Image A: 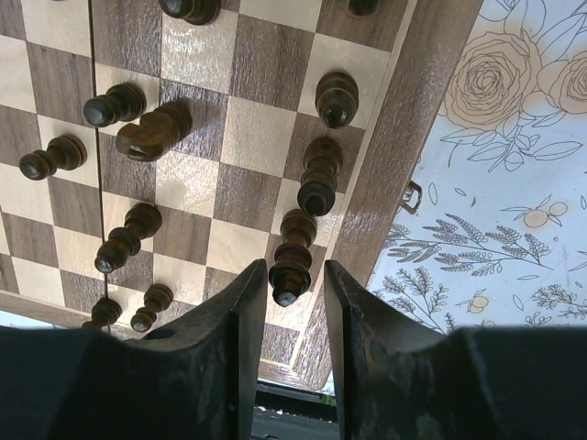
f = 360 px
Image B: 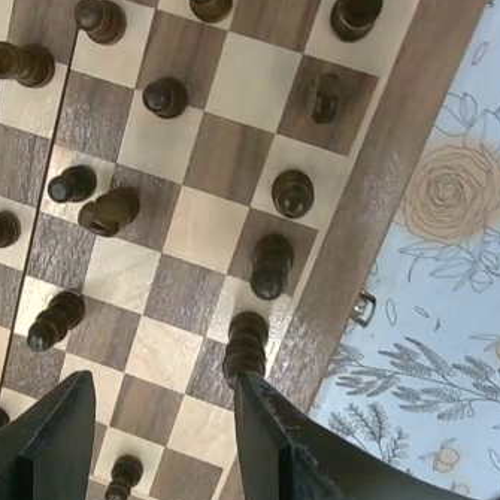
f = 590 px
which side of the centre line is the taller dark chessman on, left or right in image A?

Left

